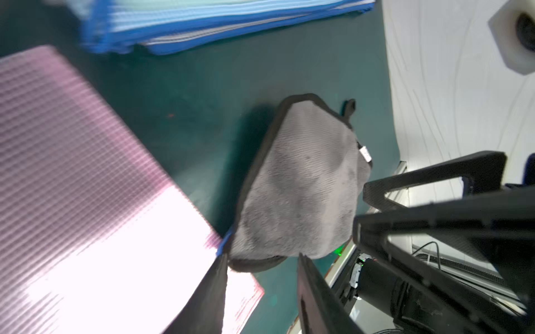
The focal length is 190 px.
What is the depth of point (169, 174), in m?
0.13
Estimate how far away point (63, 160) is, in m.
0.10
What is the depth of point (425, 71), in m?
0.36
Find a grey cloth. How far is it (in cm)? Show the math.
Location: (296, 215)
Opposite edges: (284, 256), (329, 110)
Size in pixels = sqrt((329 - 284)^2 + (256 - 110)^2) = 153 px
Physical size: about 13.5 cm
Distance = focal length * physical size / size in pixels = 190 * 13.5 / 153 = 16.8 cm
